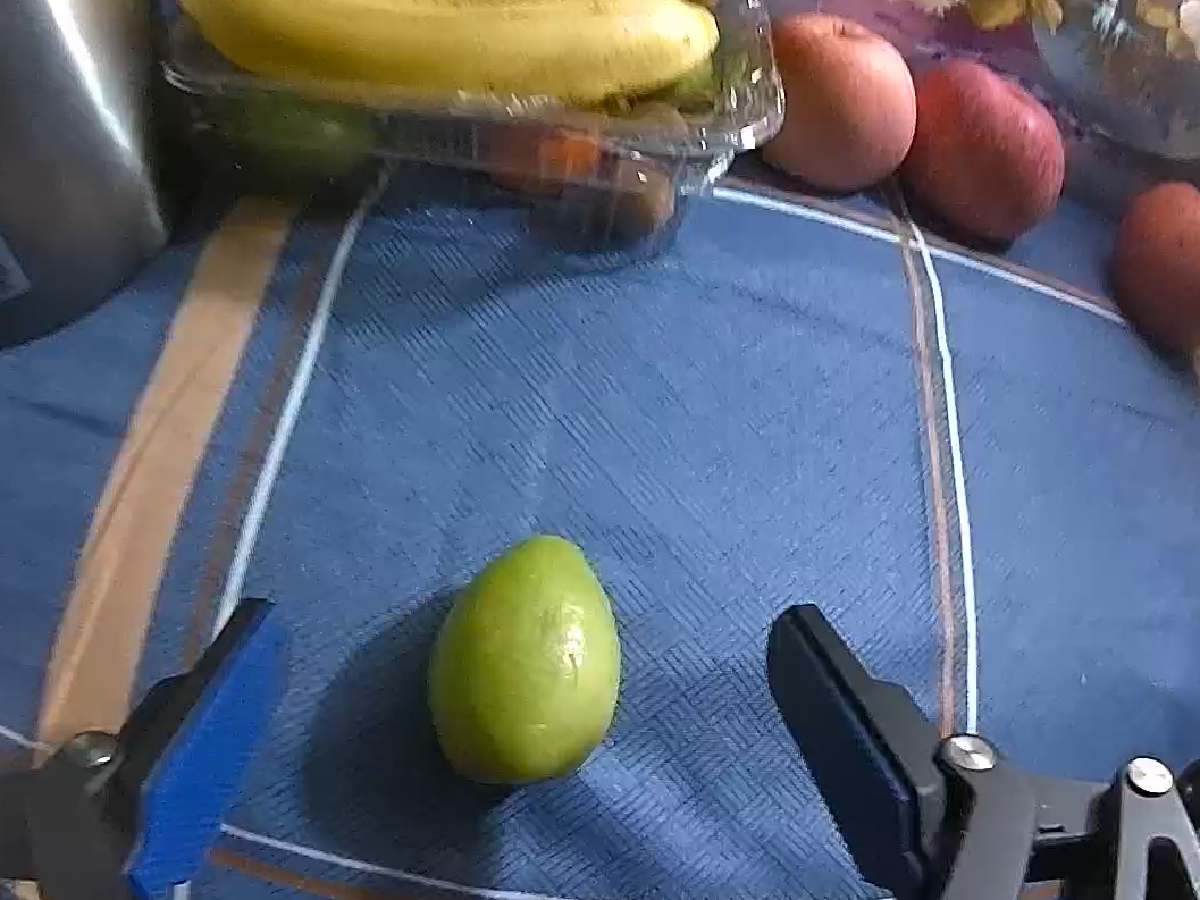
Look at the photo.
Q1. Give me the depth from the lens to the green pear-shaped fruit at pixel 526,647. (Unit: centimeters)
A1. 12.7 cm or so.

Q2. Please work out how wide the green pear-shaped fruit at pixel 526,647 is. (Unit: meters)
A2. About 0.038 m across.

